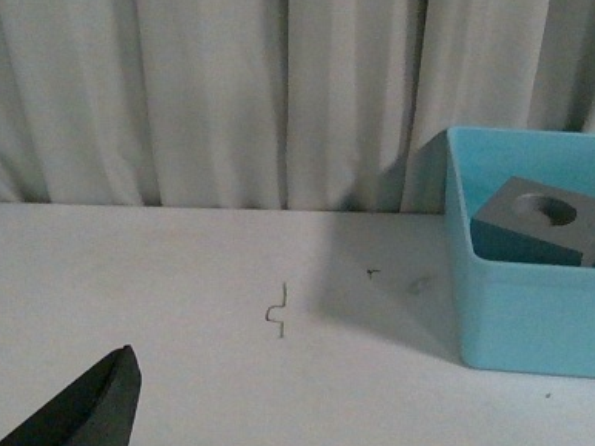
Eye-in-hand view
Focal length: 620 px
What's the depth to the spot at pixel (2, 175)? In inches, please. 26
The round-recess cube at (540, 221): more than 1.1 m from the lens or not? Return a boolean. False
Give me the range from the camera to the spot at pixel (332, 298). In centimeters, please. 53
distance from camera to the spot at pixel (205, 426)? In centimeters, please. 42
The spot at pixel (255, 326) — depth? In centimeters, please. 51
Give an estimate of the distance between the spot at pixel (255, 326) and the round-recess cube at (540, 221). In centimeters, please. 25
